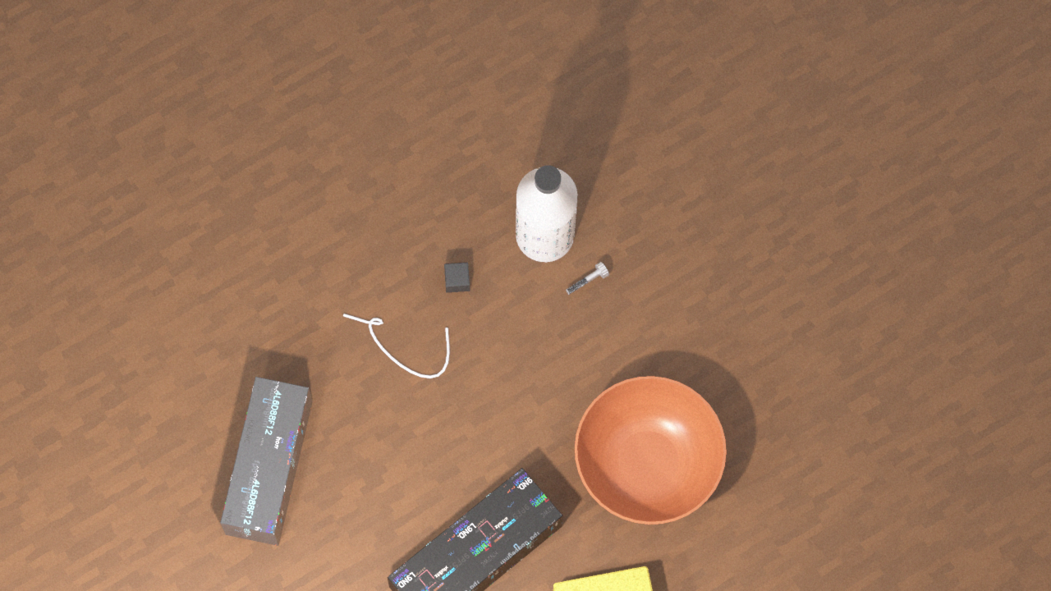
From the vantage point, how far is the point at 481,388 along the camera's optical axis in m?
3.478

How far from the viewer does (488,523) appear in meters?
3.365

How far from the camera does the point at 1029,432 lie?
3.469 meters

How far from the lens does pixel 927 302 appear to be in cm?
351.1

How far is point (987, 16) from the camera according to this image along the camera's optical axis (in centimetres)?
361.0

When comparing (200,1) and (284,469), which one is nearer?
(284,469)

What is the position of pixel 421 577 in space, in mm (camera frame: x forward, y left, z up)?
(3348, 118, -320)

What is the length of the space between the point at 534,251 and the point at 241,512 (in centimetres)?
46.5

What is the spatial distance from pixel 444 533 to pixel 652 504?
251 millimetres

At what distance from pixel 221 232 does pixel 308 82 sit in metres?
0.215

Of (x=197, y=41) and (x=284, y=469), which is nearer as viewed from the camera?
(x=284, y=469)

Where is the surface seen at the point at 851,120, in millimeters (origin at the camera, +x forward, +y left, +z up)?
(3572, -394, 212)

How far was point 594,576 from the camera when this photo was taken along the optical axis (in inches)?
133.02

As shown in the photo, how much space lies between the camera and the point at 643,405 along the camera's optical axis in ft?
11.332

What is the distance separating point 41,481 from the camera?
3443 millimetres

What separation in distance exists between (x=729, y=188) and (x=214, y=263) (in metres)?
0.622

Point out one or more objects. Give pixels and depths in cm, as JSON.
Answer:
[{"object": "bottle", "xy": [546, 213], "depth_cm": 336.2}, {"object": "block", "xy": [456, 277], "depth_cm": 348.5}]
